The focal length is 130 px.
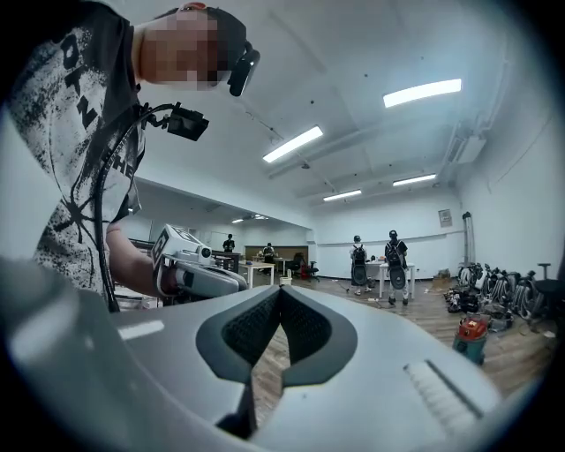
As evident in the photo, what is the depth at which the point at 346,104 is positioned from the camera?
182.3cm

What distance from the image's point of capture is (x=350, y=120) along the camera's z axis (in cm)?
214.8

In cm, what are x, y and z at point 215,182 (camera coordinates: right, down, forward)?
(-162.8, -97.1, 296.6)

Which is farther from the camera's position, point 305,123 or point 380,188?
point 380,188

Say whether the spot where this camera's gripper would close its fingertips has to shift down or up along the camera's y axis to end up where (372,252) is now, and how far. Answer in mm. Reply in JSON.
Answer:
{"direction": "down", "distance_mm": 993}

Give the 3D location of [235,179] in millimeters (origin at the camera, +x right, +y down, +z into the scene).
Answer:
(-1267, -1134, 3341)

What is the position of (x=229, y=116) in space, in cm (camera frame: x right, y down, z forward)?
(-109.7, -218.2, 222.8)

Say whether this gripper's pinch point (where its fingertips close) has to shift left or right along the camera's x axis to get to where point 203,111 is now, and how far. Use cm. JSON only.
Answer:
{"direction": "left", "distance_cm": 162.8}

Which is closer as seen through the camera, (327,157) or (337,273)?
(327,157)

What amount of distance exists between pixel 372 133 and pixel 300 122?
1536 mm

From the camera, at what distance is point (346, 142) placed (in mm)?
2541

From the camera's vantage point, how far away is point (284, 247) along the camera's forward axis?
19.885ft

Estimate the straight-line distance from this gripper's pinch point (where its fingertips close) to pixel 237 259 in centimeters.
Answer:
333.2

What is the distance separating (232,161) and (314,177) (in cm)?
255.5

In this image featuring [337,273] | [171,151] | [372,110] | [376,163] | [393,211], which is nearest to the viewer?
[372,110]

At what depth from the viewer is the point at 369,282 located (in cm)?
349.8

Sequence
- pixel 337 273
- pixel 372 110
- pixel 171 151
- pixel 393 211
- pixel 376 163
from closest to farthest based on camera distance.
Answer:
pixel 372 110 < pixel 171 151 < pixel 376 163 < pixel 393 211 < pixel 337 273

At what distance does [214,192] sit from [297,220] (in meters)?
2.993

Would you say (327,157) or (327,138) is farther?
(327,157)

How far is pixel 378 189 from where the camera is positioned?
12.918 ft

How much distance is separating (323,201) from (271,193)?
7.796 feet

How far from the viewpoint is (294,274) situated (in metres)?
5.601

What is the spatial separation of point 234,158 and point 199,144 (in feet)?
3.227

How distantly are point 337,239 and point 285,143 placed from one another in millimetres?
4143

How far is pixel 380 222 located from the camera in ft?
13.197

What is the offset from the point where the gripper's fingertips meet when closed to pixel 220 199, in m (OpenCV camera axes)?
(-1.499, -0.590, 2.900)

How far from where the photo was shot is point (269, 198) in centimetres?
414.0
